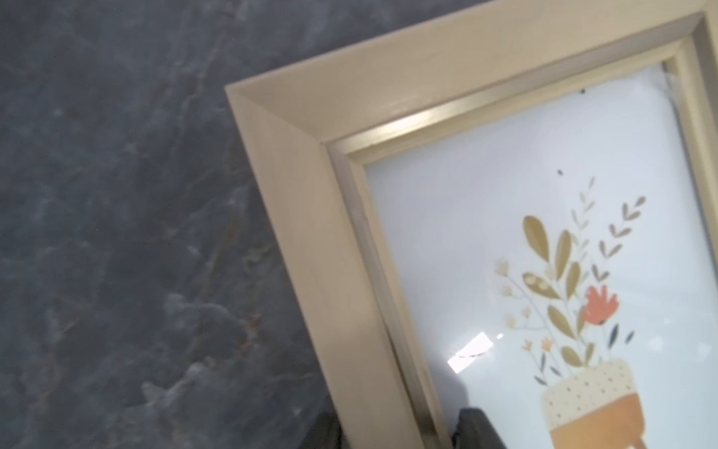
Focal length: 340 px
Taking depth into account, what's the distance between the surface at (556, 251) and the surface at (481, 402) in mm? No need to be exact.
Answer: 48 mm
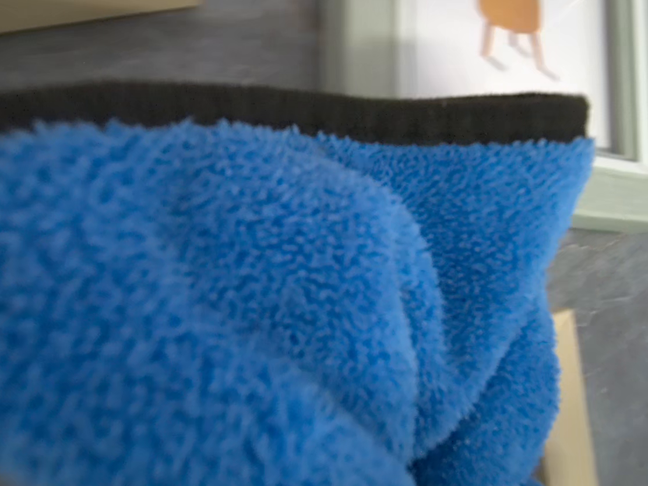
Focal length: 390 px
Taking depth into account, what's the distance between the surface at (457, 271) and the surface at (84, 22) in mm? No need to be exact.
Answer: 112 mm
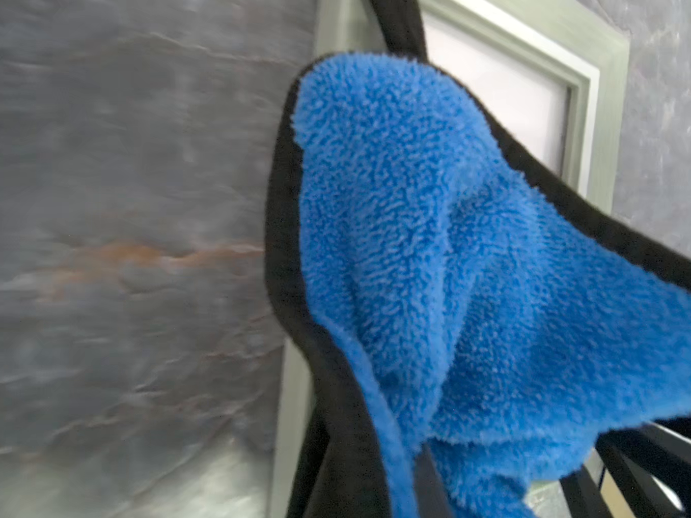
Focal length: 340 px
Taking depth into account, what's the distance between the surface at (119, 340) and the surface at (110, 316) in mm? No need to be exact.
Answer: 6 mm
